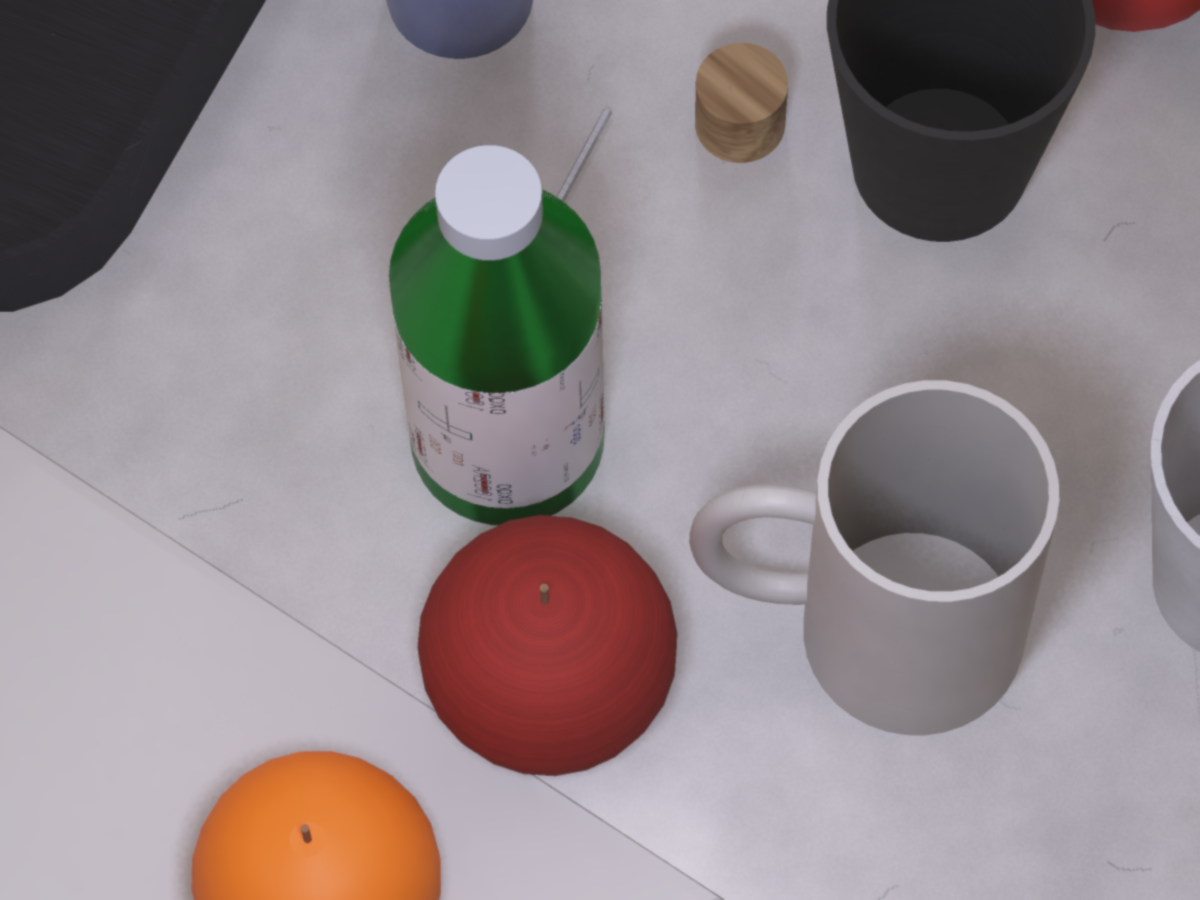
What's the range from the camera to the cylinder @ (x=741, y=102)?
[A] 23.0 inches
[B] 50.1 inches
[C] 73.9 inches
[D] 34.0 inches

B

how far is the cylinder @ (x=741, y=102) from the spot at pixel (x=860, y=825) in real life
[A] 19.1 inches
[B] 9.6 inches
[C] 38.1 inches
[D] 75.9 inches

B

Kindly provide the distance between the bottle @ (x=499, y=341) and the mug @ (x=916, y=524).
[A] 6.8 inches
[B] 11.9 inches

A

Please tell me the depth of the bottle @ (x=499, y=341) as seen from the camera.
[A] 70.1 inches
[B] 44.4 inches
[C] 28.2 inches

B

What depth does the camera see the spot at pixel (x=458, y=557) at?
[A] 46.3 inches
[B] 23.6 inches

A

distance from camera to the mug @ (x=916, y=524)?
[A] 89.0 inches
[B] 48.3 inches

B

Now find how far the spot at pixel (x=458, y=557) is from the spot at pixel (x=443, y=377).
[A] 2.4 inches
[B] 1.3 inches
[C] 0.7 inches
[D] 0.4 inches

A

What's the as-the-crow-flies distance from the spot at pixel (x=738, y=44) to the spot at pixel (x=548, y=597)?
[A] 9.0 inches
[B] 6.1 inches

A

